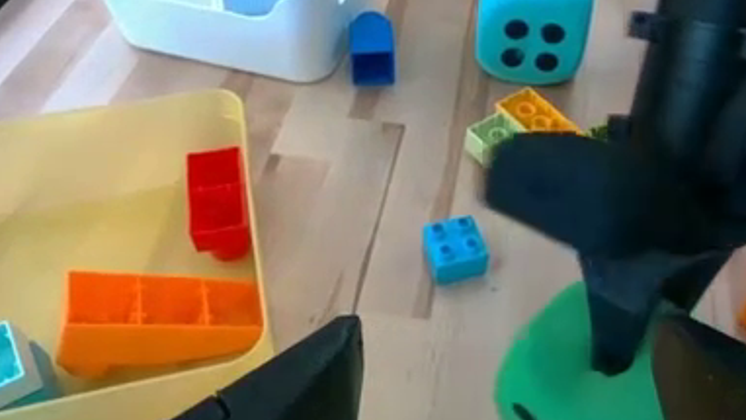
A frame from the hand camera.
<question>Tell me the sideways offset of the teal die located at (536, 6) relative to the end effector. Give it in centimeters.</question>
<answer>right by 4.4</answer>
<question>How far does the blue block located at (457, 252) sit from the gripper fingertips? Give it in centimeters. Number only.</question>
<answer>26.4</answer>
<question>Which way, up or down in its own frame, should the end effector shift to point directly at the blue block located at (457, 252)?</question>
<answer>down</answer>
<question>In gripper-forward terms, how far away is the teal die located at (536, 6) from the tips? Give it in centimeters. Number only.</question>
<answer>37.0</answer>
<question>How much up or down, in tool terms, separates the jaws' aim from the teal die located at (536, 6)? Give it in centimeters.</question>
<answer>up by 5.0</answer>
